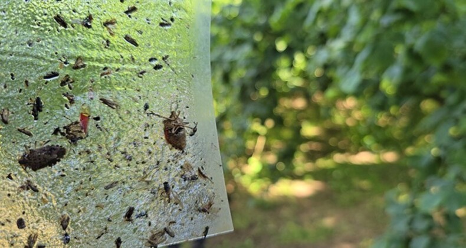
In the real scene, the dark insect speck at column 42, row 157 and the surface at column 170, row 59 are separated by five centimetres, point to point.
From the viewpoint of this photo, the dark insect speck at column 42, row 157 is twenty-one centimetres away.
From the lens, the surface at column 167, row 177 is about twenty-three centimetres away.
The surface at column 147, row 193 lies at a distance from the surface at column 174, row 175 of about one centimetre.
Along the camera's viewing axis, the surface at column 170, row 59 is twenty-three centimetres out.
